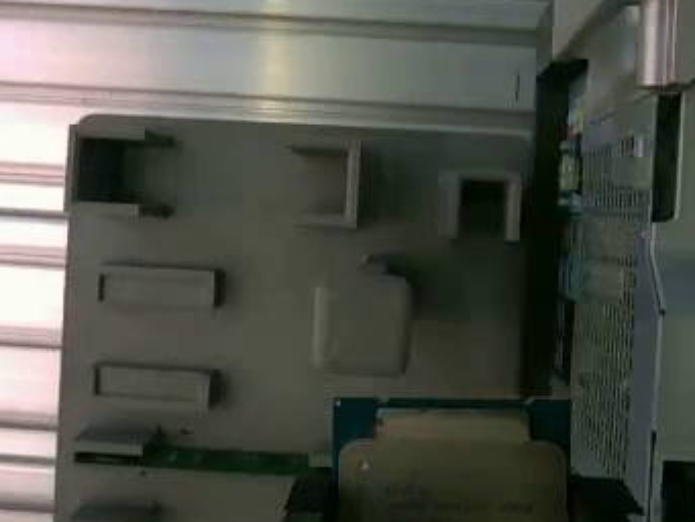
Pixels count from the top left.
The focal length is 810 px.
How far does the surface at (655,1) lie from the point of view of this shot? Use m.
Answer: about 0.216 meters
In this image, which is closer: the surface at (339,323) or the surface at (74,302)?
Answer: the surface at (339,323)
What's the distance to the surface at (325,17) from the camera position? Use m.
Answer: about 0.383 meters
How far does the surface at (133,206) lie from the point of view of this shot? Use m.
Answer: about 0.351 meters
Does the surface at (439,233) lie beyond 0.2 meters of the camera?
Answer: yes
the depth at the surface at (294,443)? Use m.
Answer: about 0.389 meters
